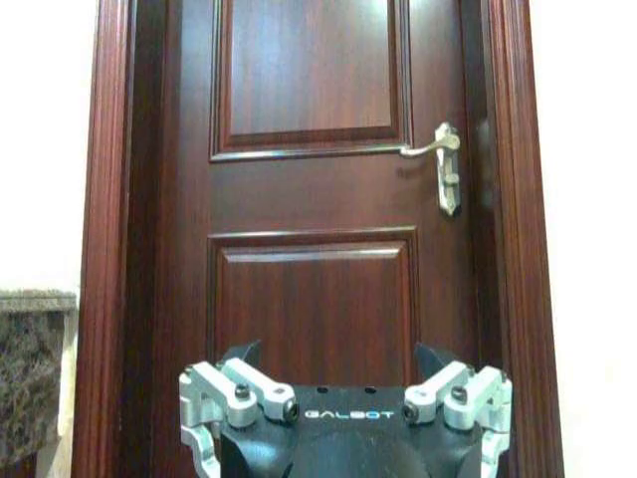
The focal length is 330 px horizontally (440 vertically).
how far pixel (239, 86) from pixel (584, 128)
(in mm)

680 mm

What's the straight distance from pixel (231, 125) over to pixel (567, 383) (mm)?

735 mm

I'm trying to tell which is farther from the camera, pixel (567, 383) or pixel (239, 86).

pixel (239, 86)

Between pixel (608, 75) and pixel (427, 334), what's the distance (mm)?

475 mm

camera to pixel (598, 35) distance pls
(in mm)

587 mm

